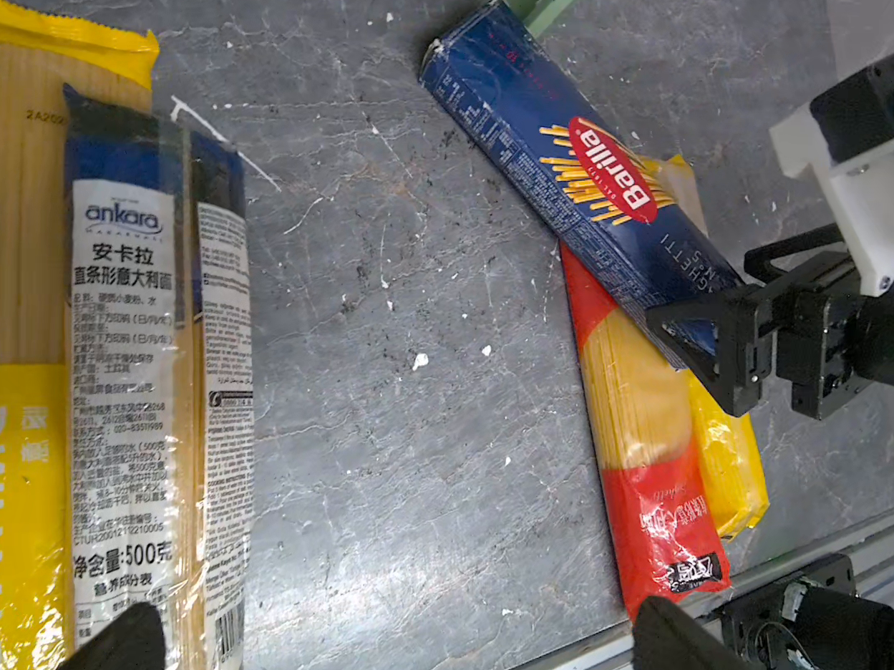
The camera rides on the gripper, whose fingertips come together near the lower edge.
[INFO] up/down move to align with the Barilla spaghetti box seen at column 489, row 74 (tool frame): Up 103 millimetres
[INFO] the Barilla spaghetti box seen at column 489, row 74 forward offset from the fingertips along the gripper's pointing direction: 291 millimetres
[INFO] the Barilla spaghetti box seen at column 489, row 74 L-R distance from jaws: Right 58 millimetres
